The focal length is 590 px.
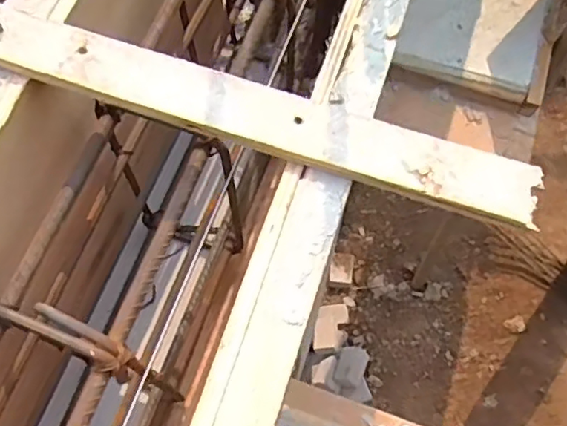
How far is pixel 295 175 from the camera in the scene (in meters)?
0.369

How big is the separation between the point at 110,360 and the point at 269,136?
0.172m

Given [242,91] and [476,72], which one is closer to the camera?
[242,91]

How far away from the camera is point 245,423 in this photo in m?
0.310

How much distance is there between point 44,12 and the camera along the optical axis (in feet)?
1.342

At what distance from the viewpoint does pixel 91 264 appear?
591mm

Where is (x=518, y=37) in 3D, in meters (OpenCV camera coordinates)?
(0.604, -0.452, 1.545)

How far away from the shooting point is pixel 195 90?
14.81 inches

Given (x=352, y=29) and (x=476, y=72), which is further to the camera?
(x=476, y=72)

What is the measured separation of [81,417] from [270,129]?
0.213m

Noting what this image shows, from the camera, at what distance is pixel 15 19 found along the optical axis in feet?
1.290

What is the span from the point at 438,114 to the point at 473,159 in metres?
1.195

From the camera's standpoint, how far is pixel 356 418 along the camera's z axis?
1.248 meters

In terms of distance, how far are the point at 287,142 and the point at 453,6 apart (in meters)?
1.360

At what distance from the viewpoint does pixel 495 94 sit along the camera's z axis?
1.496 metres

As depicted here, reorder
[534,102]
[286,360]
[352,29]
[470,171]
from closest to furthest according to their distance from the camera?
[286,360], [470,171], [352,29], [534,102]

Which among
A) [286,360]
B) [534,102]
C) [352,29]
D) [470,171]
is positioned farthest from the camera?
[534,102]

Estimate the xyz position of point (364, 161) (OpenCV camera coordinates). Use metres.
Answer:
(0.049, -0.031, 0.361)

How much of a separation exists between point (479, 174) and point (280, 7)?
23.4 cm

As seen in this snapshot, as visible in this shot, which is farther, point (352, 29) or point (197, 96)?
point (352, 29)

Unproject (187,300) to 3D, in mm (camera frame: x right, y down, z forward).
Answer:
(-88, 80, 534)

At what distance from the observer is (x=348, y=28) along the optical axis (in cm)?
42.0

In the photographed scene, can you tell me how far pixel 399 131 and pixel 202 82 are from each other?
0.422ft
